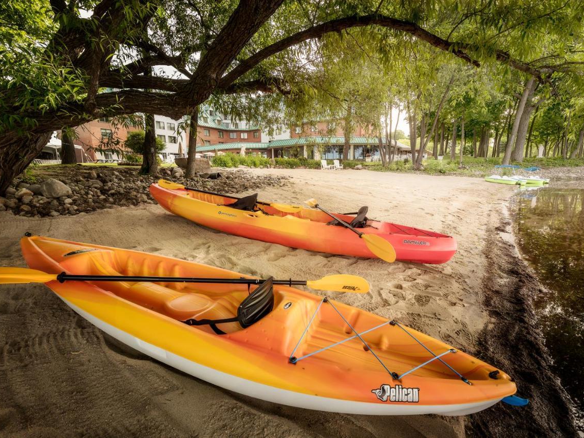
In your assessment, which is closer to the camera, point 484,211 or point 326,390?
point 326,390

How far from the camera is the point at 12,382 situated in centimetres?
179

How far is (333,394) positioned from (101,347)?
195cm

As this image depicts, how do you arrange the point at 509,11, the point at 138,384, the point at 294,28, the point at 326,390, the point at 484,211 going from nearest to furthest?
1. the point at 326,390
2. the point at 138,384
3. the point at 509,11
4. the point at 294,28
5. the point at 484,211

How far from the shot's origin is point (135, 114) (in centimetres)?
544

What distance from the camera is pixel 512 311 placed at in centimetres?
315

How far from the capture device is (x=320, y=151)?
34.0ft

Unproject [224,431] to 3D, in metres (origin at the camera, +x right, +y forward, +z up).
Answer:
(-0.42, 1.60, -1.32)

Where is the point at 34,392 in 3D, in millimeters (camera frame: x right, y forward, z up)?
(-1761, 1741, -1180)

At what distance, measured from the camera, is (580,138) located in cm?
2472

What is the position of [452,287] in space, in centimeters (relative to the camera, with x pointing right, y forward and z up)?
(224, 364, -96)

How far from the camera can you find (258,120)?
340 inches

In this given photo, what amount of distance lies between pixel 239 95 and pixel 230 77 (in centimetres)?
286

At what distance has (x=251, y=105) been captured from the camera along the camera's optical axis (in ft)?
26.9

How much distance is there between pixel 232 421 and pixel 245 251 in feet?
9.06

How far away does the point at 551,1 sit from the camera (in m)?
3.07

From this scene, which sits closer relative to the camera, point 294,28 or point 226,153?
point 294,28

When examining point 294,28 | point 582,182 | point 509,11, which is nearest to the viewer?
point 509,11

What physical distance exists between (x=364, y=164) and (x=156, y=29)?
20.4 meters

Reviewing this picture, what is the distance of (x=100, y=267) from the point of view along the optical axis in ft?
8.80

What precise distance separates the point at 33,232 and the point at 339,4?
6080mm

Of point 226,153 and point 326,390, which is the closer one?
point 326,390

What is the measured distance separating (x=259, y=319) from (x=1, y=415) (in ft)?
5.44
